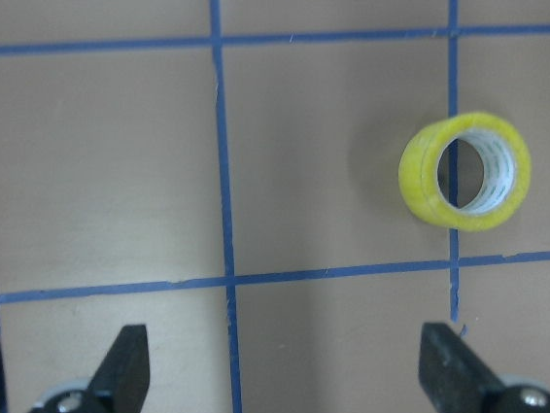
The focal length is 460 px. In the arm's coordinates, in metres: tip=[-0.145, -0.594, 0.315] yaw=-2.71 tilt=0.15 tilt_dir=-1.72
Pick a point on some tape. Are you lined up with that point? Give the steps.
Tape: pixel (494, 138)
Spot straight below the gripper: (243, 238)
Offset right in the image ≈ 0.239 m
Offset up in the image ≈ 0.096 m
Image right, in the arm's axes = (cos(yaw), sin(yaw)) = (cos(-2.71), sin(-2.71)) = (-0.908, -0.418)
Image up, in the arm's axes = (-sin(yaw), cos(yaw)) = (0.418, -0.908)
Move = offset right * image right + offset up * image up = 0.239 * (-0.908, -0.418) + 0.096 * (0.418, -0.908) = (-0.177, -0.187) m
Target = tip + move = (-0.145, -0.594) + (-0.177, -0.187) = (-0.322, -0.781) m
Distance to move = sqrt((-0.177)^2 + (-0.187)^2) = 0.257 m
Lined up (within 0.02 m)? 0.257 >= 0.02, so no
